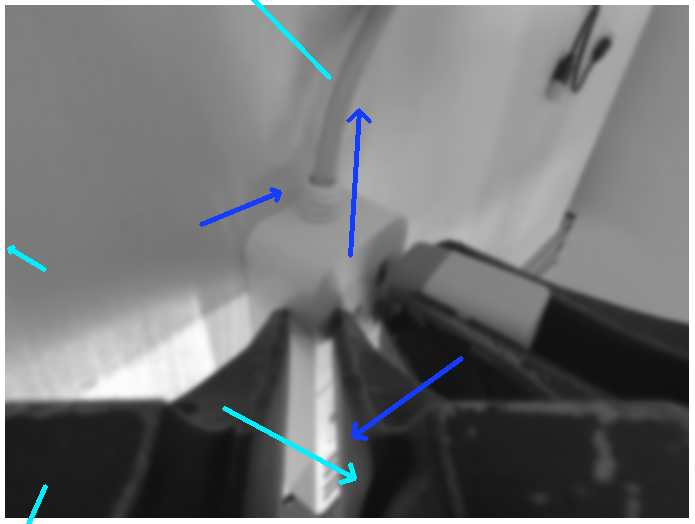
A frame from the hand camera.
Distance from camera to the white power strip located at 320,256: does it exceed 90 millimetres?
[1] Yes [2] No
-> 1
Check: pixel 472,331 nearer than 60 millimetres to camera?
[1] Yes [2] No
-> 2
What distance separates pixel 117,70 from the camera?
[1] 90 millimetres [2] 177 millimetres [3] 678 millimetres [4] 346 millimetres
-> 1
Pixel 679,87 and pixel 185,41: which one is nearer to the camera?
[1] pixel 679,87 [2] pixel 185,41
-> 2
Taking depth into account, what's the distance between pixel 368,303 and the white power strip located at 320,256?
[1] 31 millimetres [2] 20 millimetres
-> 1
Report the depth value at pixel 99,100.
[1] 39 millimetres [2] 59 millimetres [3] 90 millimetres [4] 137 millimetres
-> 3
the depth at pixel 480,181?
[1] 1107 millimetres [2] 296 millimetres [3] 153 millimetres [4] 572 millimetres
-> 2
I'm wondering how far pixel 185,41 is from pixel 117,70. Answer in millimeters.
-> 17 millimetres
